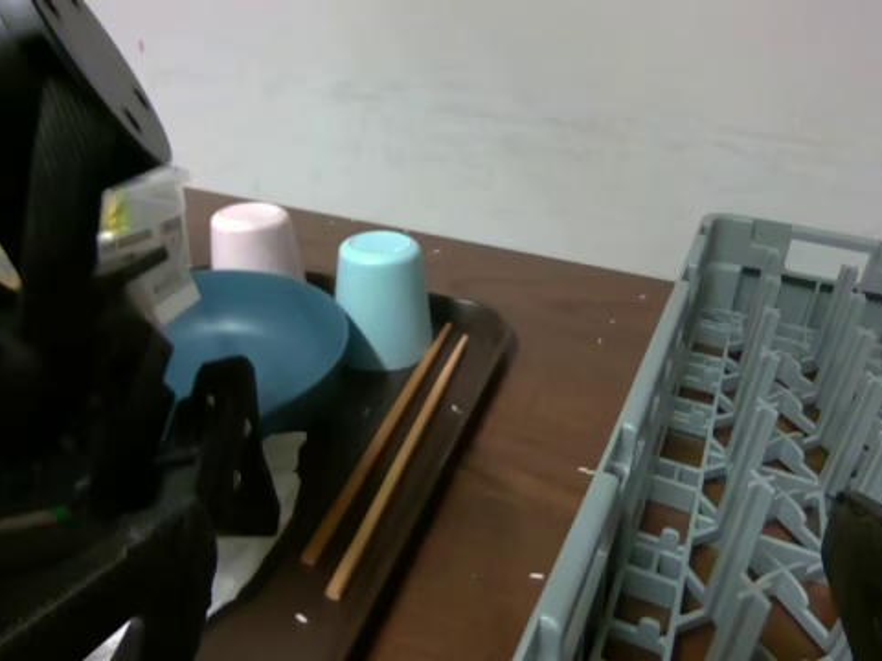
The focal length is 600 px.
- If each half of the frame held a separate inventory, which half's inventory, left or right, would be missing the big square grey plastic rack seen at 840,382?
- Left
- If you guide a person facing the camera toward the white cup seen at 252,230 by clock directions, with 12 straight ahead, is it closer to 9 o'clock or 3 o'clock?
- 3 o'clock
- If the image were mistakenly rotated 180 degrees, which side of centre would the white cup seen at 252,230 land on, left or right?
- Right
